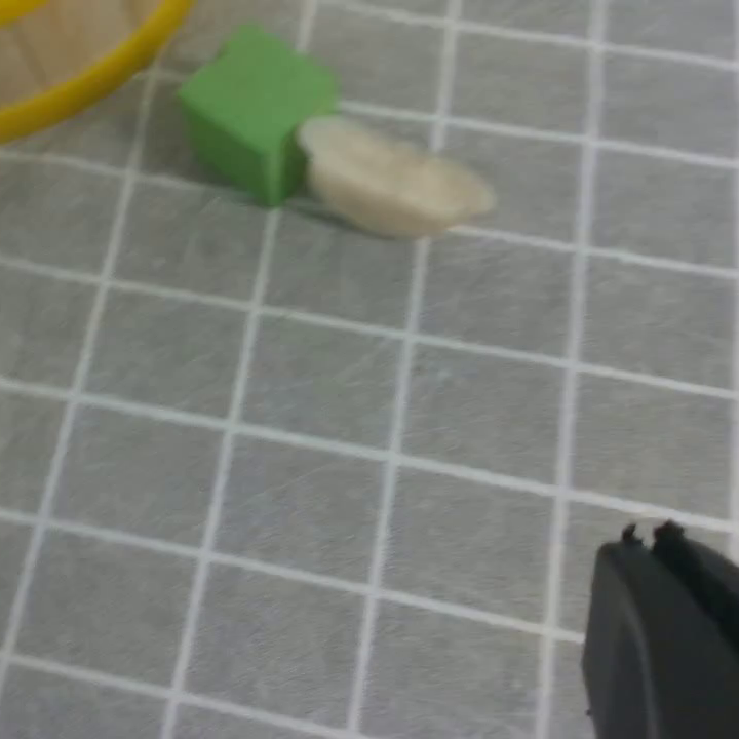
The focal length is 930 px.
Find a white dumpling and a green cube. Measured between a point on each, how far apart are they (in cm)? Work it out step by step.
White dumpling: pixel (393, 188), depth ≈ 27.7 cm
Green cube: pixel (261, 88), depth ≈ 27.5 cm
Gap across the image ≈ 4.9 cm
Depth gap = 27.7 - 27.5 = 0.2 cm
Distance = √(gap across the image² + depth gap²) = √(4.9² + 0.2²) = 4.9 cm
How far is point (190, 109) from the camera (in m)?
0.276
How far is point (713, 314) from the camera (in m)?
0.282
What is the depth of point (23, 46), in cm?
27.6
